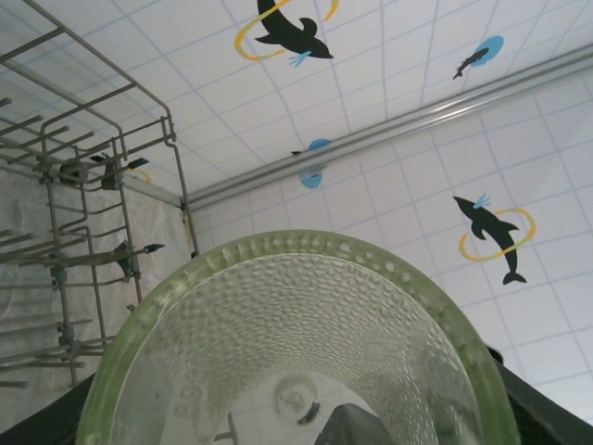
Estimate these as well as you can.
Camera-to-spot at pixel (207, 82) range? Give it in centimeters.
About 46.7 cm.
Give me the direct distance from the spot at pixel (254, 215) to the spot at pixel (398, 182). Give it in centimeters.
About 30.4 cm.
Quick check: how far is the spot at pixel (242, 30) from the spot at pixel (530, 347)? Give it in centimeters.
About 66.0 cm.
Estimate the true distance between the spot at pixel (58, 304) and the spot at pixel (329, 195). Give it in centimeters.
About 50.1 cm.
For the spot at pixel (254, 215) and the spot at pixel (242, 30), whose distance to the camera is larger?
The spot at pixel (254, 215).
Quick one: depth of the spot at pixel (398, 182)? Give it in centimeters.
About 71.2 cm.
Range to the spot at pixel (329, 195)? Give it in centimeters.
About 74.3 cm.
